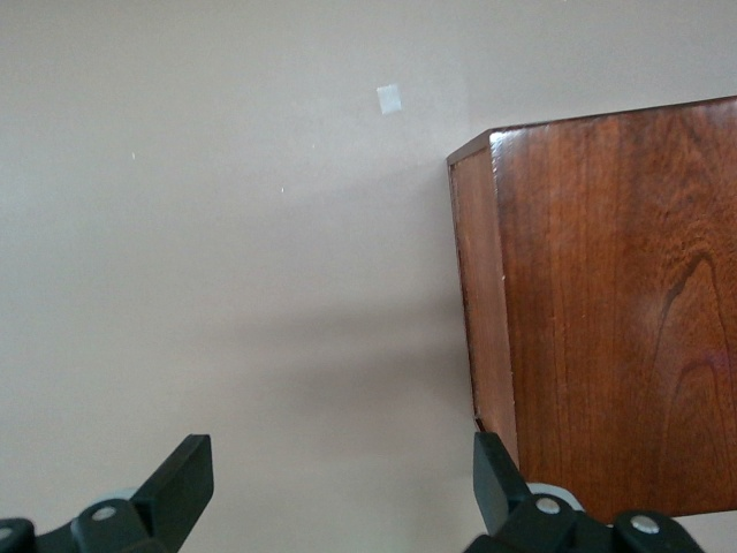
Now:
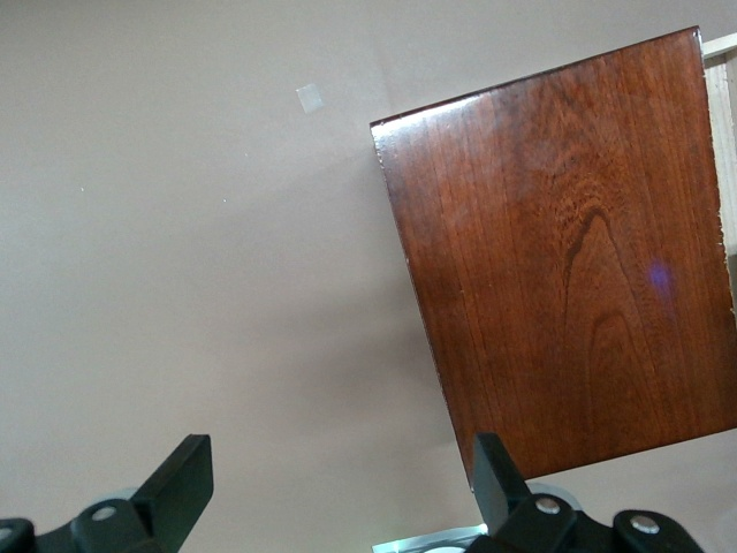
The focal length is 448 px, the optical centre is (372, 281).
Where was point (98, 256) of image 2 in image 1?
[137, 227]
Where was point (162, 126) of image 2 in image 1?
[231, 103]
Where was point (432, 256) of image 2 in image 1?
[530, 277]
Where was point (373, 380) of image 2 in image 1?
[405, 399]
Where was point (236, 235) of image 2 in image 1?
[288, 227]
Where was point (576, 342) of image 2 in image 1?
[660, 388]
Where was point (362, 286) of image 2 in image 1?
[410, 299]
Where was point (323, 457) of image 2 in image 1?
[337, 474]
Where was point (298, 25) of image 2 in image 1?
[390, 24]
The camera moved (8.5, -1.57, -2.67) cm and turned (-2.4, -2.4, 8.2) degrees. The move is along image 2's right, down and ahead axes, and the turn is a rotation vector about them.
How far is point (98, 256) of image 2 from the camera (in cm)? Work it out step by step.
Match in image 1: (137, 227)
Lens distortion: small
Without the rotation = (137, 227) rotated by (2.4, 2.4, -8.2) degrees = (153, 242)
Disparity in x = 153 - 98 = 55 px
Pixels from centre = 153 - 372 = -219 px
Depth = (focal length * move right - pixels from centre * move ahead) / disparity = (448 * 8.5 - (-219) * (-2.67)) / 55 = (3808 - 584.73) / 55 = 3223.27 / 55 = 58.6 cm
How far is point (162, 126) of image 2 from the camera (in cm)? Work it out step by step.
Match in image 1: (231, 103)
Lens distortion: small
Without the rotation = (231, 103) rotated by (2.4, 2.4, -8.2) degrees = (224, 104)
Disparity in x = 224 - 162 = 62 px
Pixels from centre = 224 - 372 = -148 px
Depth = (focal length * move right - pixels from centre * move ahead) / disparity = (448 * 8.5 - (-148) * (-2.67)) / 62 = (3808 - 395.16) / 62 = 3412.84 / 62 = 55.0 cm
